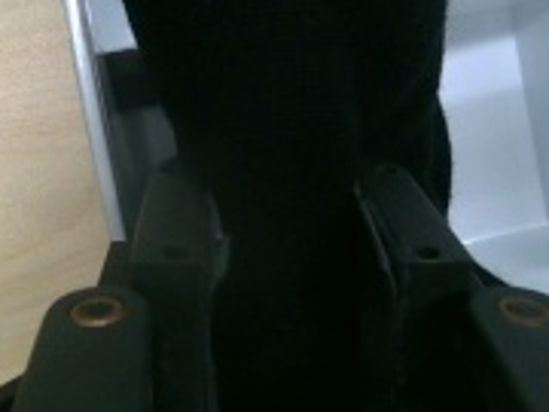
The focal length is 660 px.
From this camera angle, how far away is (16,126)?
0.580 ft

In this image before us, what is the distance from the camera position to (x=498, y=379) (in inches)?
2.57

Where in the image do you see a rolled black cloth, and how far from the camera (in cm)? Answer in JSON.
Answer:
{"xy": [291, 86], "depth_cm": 8.5}

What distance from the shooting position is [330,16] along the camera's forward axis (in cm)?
8.4

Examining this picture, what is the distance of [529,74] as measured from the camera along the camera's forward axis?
0.201 m

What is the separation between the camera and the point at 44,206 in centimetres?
18.1

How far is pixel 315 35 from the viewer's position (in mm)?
83

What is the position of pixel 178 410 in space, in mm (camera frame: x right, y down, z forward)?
(-11, 24, 77)

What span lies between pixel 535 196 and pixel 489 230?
18mm

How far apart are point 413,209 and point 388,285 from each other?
0.014 m

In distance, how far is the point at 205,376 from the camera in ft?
0.250

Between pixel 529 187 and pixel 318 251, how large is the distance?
0.444ft

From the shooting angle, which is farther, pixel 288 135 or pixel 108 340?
pixel 288 135

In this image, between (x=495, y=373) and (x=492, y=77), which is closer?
(x=495, y=373)

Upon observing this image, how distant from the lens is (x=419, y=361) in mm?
80

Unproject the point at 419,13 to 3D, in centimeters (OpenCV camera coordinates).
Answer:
(1.9, -2.6, 8.8)

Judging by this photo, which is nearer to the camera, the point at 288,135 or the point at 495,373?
the point at 495,373

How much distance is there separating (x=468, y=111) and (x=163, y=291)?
0.493ft
